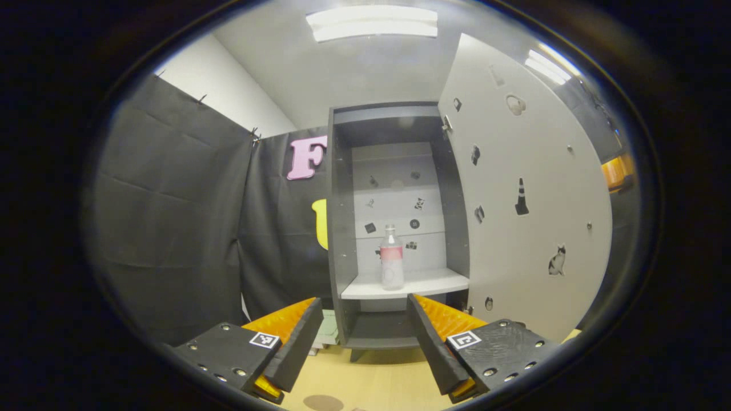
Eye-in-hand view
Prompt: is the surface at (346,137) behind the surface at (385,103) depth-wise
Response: Yes

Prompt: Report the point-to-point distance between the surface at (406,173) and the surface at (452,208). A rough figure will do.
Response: 29 cm

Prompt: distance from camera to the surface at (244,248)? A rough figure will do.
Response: 95 cm

